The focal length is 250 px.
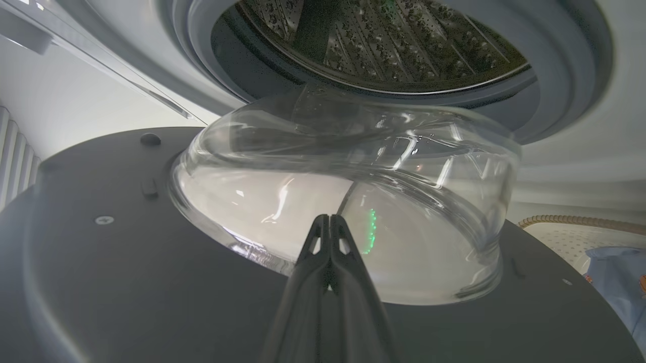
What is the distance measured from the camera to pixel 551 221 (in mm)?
355

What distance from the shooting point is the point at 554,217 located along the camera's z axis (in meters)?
0.352

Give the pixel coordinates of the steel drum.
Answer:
(383,45)

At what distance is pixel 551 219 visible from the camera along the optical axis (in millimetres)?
355

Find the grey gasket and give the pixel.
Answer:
[570, 75]

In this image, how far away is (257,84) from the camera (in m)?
0.306
